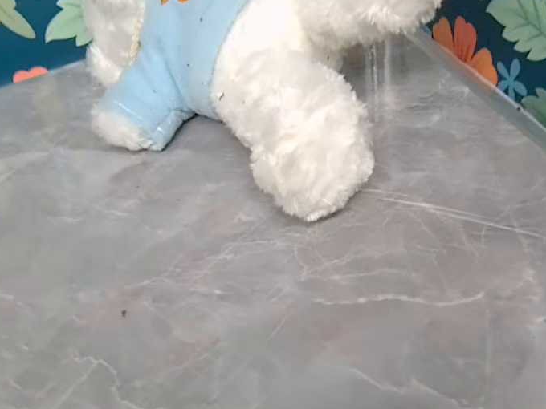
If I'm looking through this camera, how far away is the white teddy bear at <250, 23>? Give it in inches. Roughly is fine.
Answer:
The distance from the camera to the white teddy bear at <250, 23> is 13 in.
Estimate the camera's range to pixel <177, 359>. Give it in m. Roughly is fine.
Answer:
Pixel <177, 359> has a depth from the camera of 0.26 m.
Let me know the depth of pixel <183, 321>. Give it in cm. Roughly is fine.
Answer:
Relative to the camera, pixel <183, 321> sits at a depth of 27 cm.
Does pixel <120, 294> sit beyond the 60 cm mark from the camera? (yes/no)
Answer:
no
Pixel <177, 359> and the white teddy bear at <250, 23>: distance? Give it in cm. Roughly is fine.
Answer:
Pixel <177, 359> and the white teddy bear at <250, 23> sit about 19 cm from each other.
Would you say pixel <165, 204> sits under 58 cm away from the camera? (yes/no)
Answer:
yes
